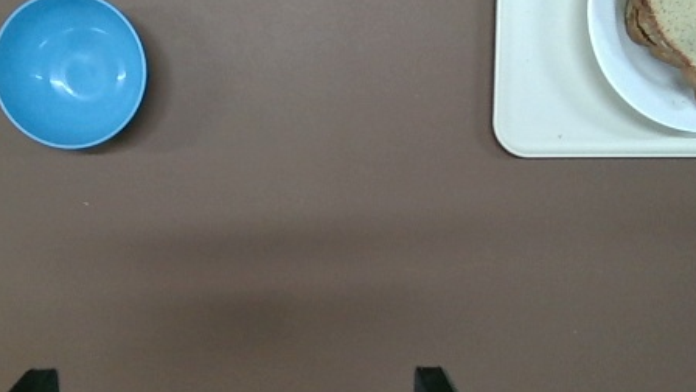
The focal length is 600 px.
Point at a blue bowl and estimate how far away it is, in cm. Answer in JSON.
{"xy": [69, 67], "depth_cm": 55.6}
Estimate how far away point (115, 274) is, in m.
0.583
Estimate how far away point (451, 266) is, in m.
0.577
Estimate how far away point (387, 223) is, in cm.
57.5
